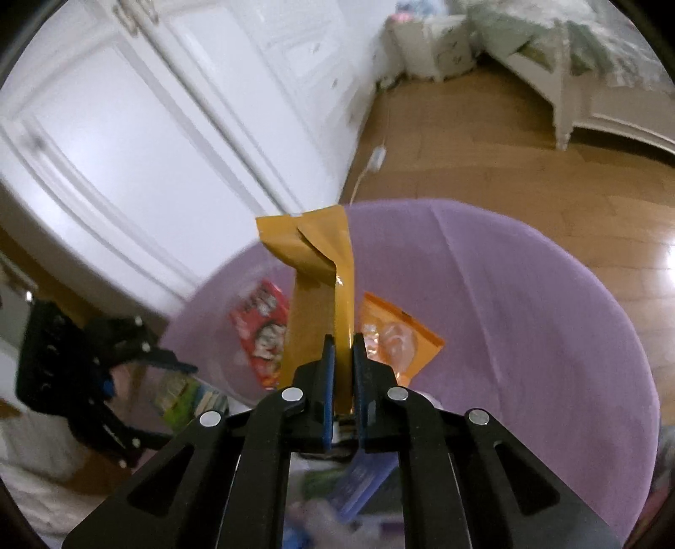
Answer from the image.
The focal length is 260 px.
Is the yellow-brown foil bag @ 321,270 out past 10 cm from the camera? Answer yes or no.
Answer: yes
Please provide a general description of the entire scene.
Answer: A black gripper holds a yellow-brown wrapper above a round surface covered in purple fabric, on which several colourful packages lie. Behind it are white panelled cabinet doors, a wooden floor and part of a white bed. Another black device is visible on the left side.
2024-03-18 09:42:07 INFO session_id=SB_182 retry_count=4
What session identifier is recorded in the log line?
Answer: SB_182
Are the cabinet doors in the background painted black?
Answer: No, the cabinet doors are white.
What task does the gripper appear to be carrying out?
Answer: Picking up or placing a wrapper
